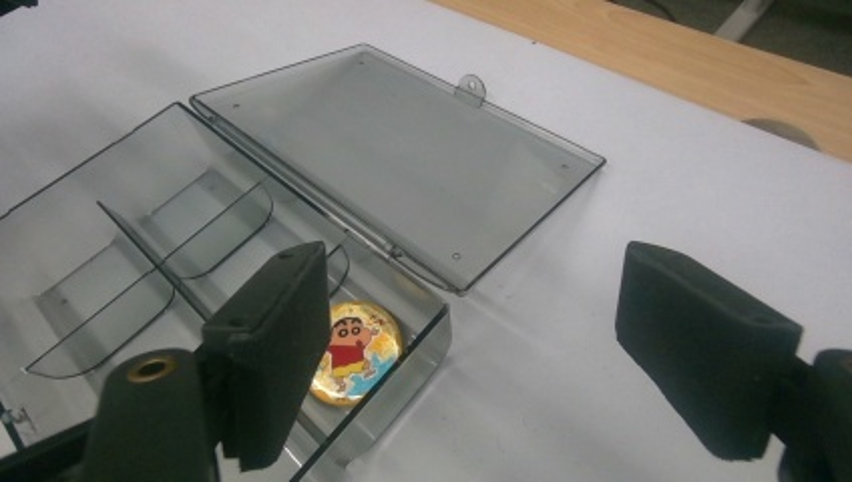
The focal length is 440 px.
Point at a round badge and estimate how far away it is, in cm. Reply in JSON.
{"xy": [364, 346], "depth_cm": 17.8}
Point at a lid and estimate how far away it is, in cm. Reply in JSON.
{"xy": [439, 175], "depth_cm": 23.6}
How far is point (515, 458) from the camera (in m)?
0.161
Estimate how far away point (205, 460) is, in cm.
4.6
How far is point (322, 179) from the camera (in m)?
0.242
